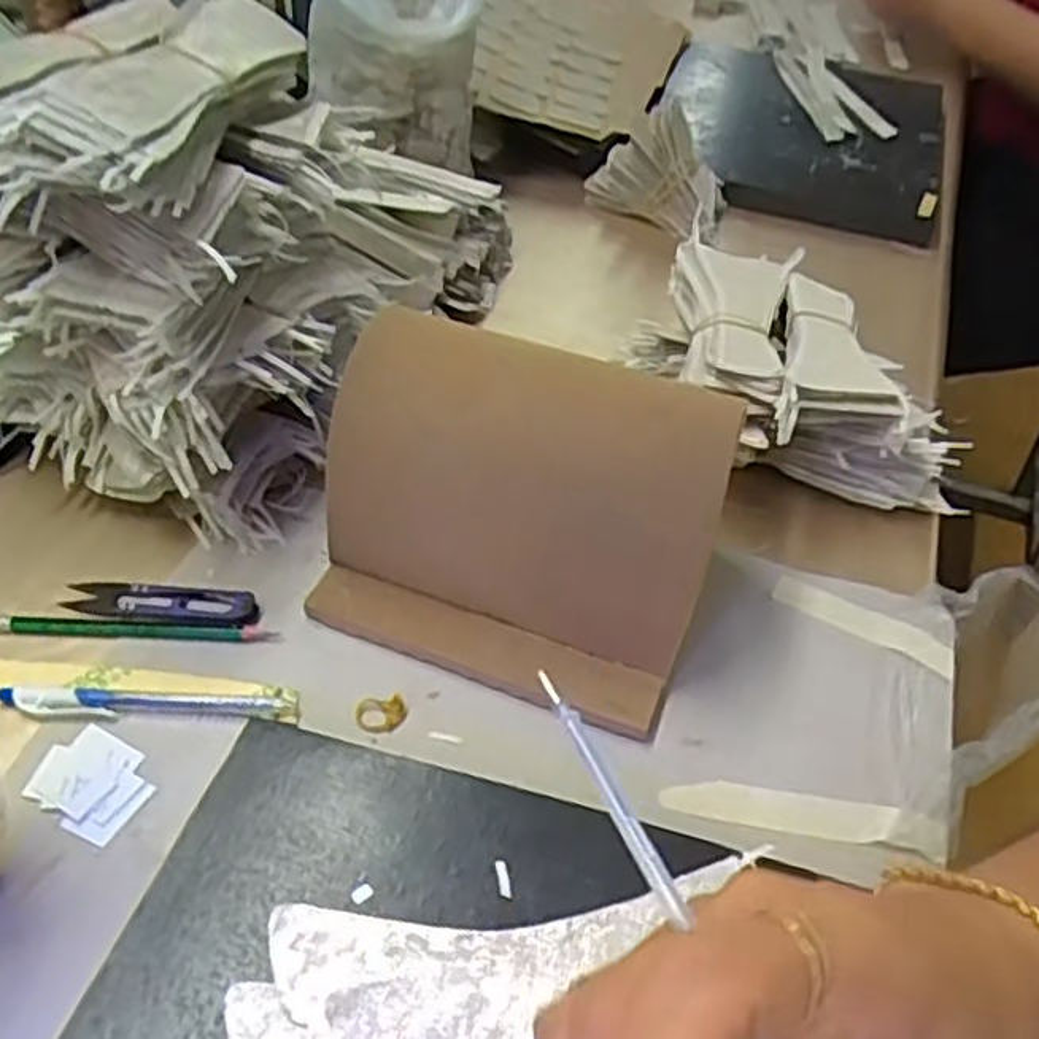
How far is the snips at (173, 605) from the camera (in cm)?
50.7
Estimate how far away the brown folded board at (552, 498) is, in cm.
47.4
